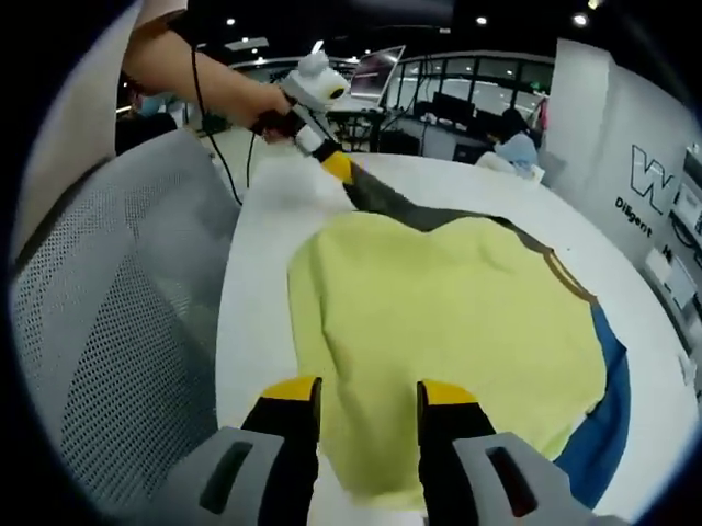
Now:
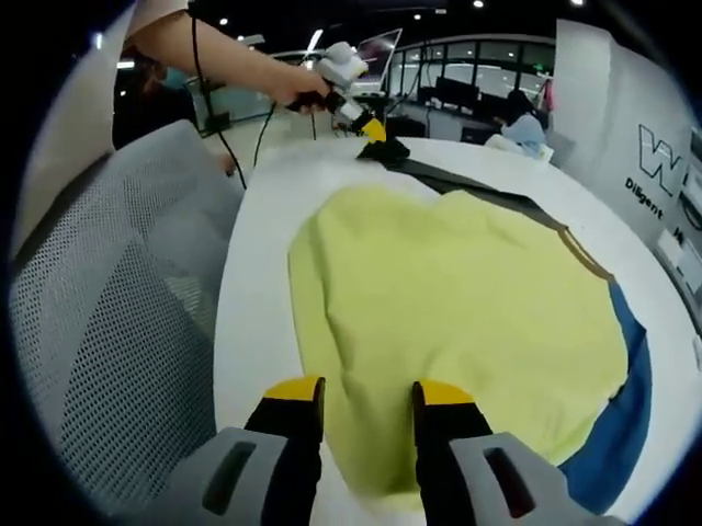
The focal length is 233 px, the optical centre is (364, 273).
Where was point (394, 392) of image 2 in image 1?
[389, 402]
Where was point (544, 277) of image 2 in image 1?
[528, 299]
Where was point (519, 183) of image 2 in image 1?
[507, 205]
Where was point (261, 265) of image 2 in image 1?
[261, 281]
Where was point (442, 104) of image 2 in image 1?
[437, 120]
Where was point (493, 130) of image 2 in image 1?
[485, 148]
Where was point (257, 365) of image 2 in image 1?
[259, 377]
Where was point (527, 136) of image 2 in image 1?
[519, 154]
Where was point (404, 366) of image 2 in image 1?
[397, 379]
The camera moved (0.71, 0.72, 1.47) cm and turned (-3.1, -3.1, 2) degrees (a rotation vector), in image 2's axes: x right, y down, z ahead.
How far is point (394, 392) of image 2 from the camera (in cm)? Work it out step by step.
Same point in image 1: (389, 402)
Lens distortion: too large to triangulate
Estimated depth: about 12.7 cm
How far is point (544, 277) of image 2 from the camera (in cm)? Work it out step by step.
Same point in image 1: (528, 299)
Lens distortion: too large to triangulate
Estimated depth: about 20.2 cm
